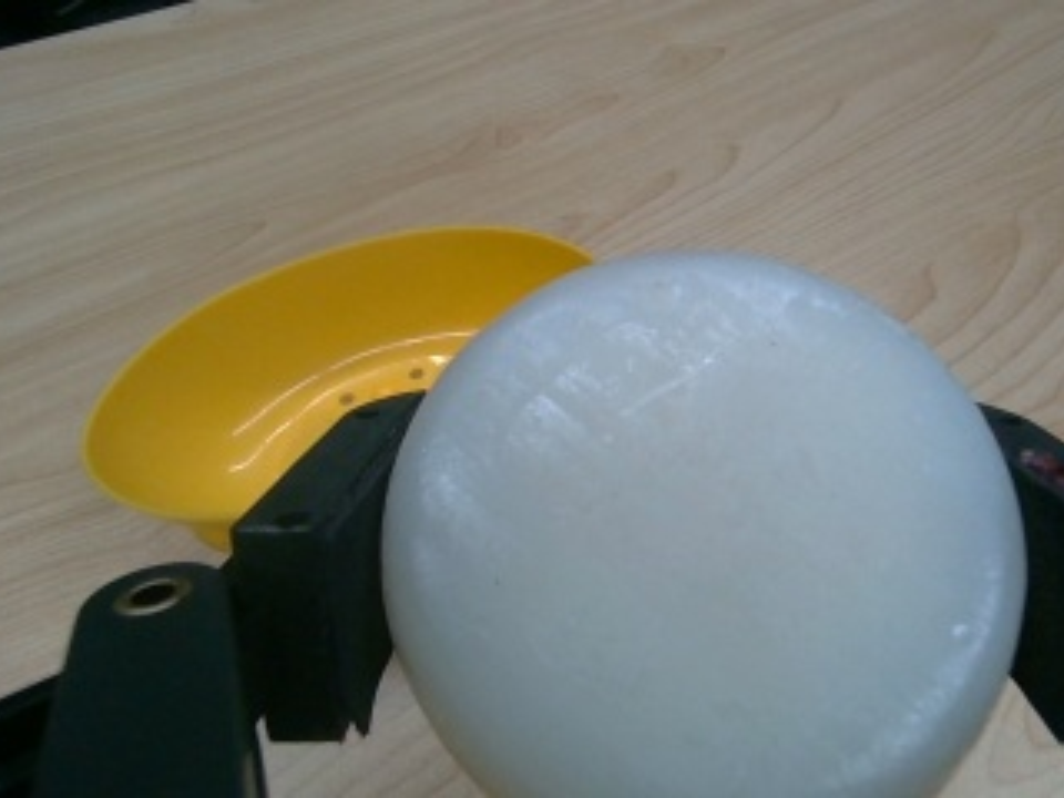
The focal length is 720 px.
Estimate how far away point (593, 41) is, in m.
0.35
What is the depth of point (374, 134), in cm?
30.8
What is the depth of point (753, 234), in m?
0.28
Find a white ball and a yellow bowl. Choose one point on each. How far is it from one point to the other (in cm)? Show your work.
White ball: pixel (699, 533), depth ≈ 6.7 cm
Yellow bowl: pixel (300, 377), depth ≈ 19.9 cm
Gap in the image plane ≈ 9.5 cm
Depth gap = 19.9 - 6.7 = 13.2 cm
Straight-line distance = √(gap in the image plane² + depth gap²) = √(9.5² + 13.2²) = 16.3 cm
